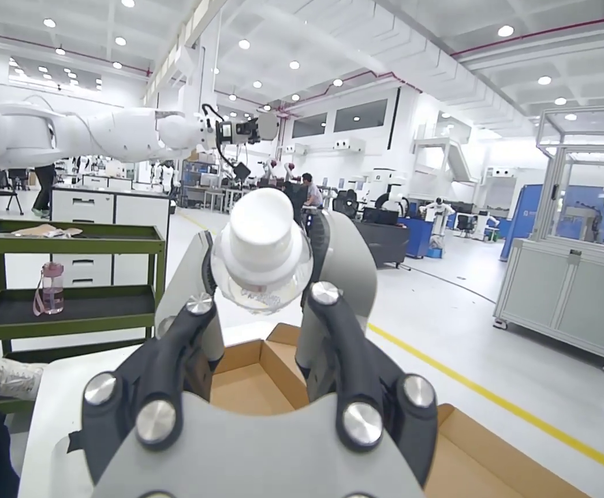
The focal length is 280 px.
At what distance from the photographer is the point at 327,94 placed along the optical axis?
6.557 metres

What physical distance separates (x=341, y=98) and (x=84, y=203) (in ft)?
21.192

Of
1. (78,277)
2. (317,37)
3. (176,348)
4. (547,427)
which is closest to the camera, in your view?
(176,348)

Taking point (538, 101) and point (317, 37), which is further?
point (538, 101)

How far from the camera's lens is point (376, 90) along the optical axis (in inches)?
238.48

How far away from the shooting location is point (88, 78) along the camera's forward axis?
18.125 ft

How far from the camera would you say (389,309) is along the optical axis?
2.607 metres

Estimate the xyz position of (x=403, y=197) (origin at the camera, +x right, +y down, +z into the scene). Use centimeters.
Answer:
(130.6, -68.3, 371.1)

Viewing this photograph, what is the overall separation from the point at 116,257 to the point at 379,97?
624.9 cm

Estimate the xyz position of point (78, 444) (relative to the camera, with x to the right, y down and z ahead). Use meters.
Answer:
(-0.299, 0.266, 0.339)

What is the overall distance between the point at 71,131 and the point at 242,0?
163.38 inches

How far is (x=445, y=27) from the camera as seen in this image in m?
3.871

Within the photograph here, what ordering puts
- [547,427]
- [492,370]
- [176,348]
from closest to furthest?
[176,348]
[547,427]
[492,370]

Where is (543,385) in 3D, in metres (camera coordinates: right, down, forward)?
(1.501, 0.852, 1.796)

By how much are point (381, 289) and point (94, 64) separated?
7.712 meters

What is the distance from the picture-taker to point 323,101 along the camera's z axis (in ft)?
21.912

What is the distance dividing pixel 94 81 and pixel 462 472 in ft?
27.659

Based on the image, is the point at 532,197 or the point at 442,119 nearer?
the point at 532,197

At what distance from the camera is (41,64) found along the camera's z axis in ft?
16.519

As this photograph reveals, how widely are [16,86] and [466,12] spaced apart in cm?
872.9

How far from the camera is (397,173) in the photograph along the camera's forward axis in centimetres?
388.8

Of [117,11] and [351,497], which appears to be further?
[117,11]

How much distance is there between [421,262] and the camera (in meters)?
4.397
